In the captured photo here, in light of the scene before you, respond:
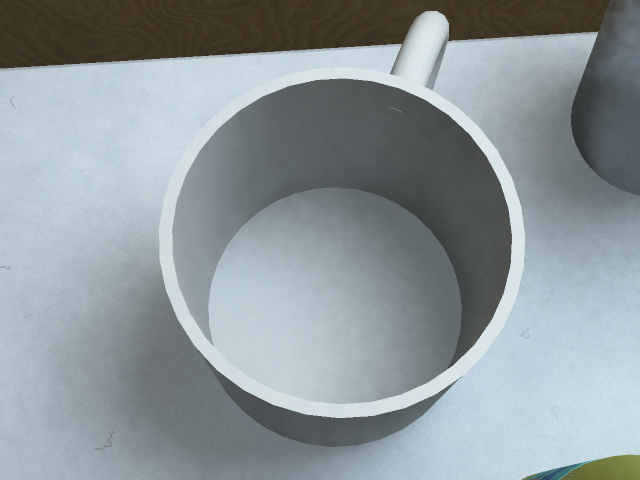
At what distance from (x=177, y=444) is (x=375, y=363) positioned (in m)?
0.06

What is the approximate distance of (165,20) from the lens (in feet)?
1.87

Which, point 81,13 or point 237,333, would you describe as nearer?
point 237,333

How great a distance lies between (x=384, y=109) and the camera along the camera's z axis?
24.1cm

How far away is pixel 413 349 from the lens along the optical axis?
28.7 centimetres

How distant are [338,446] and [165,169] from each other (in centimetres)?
10.5

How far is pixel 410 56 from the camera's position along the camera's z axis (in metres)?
0.24

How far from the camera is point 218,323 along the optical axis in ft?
0.95

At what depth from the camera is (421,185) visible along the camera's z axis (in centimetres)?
27.4

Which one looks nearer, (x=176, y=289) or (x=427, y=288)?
(x=176, y=289)

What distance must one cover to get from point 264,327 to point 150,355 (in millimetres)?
36

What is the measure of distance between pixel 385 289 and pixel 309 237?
29 millimetres

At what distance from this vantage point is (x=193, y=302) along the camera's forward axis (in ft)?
0.81

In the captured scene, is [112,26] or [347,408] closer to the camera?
[347,408]

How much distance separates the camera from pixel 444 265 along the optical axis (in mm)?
295

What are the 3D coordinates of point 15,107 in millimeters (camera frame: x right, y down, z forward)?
(-101, -44, 314)

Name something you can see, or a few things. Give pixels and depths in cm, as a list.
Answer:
- mug [343,246]: 29.7 cm

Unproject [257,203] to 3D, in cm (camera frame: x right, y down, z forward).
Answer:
(-1.9, -1.1, 29.2)
